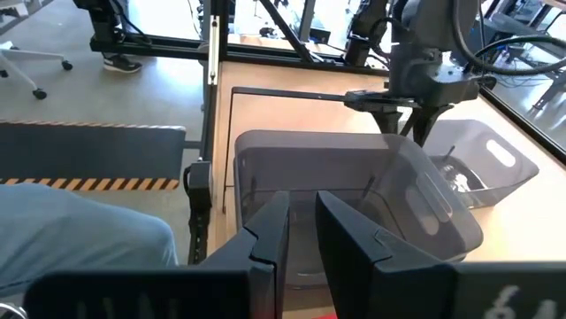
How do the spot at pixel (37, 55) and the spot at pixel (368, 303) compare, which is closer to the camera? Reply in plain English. The nearer one is the spot at pixel (368, 303).
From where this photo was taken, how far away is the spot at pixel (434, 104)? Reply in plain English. It's 0.347 m away.
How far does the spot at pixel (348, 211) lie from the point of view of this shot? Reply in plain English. It's about 0.087 m away.
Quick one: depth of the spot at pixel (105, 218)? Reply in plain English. The spot at pixel (105, 218) sits about 0.543 m away.
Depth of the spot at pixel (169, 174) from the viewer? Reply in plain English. I'd estimate 1.504 m.
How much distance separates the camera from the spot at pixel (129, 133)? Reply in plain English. Its depth is about 1.676 m.
